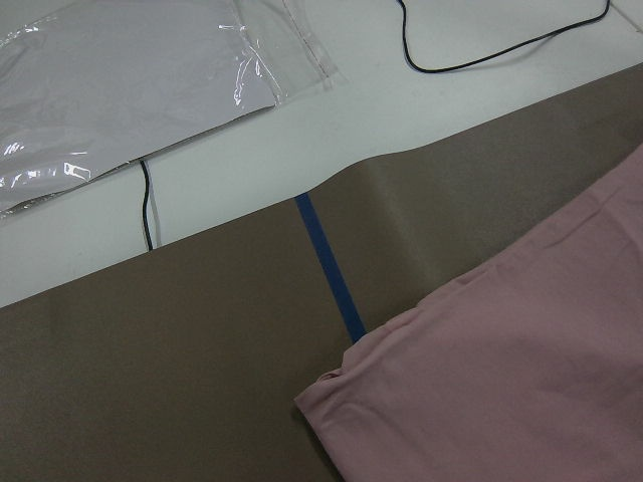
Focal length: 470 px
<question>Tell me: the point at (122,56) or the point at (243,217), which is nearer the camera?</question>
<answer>the point at (243,217)</answer>
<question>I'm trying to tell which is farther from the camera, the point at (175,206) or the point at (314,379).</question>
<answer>the point at (175,206)</answer>
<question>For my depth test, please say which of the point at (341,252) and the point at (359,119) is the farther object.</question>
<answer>the point at (359,119)</answer>
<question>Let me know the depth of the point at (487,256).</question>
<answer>29.6 centimeters</answer>
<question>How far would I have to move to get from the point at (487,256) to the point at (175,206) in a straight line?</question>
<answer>31.8 centimeters</answer>
